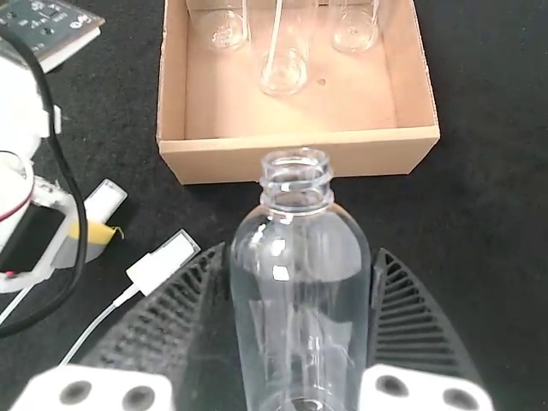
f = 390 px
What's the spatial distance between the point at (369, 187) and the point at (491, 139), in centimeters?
9.0 cm
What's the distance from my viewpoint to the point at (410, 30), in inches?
10.1 in
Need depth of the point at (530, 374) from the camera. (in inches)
8.9 in
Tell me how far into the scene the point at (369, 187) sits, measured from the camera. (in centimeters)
27.0 cm
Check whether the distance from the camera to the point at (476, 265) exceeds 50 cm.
no
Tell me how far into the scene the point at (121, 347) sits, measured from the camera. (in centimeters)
8.9 cm
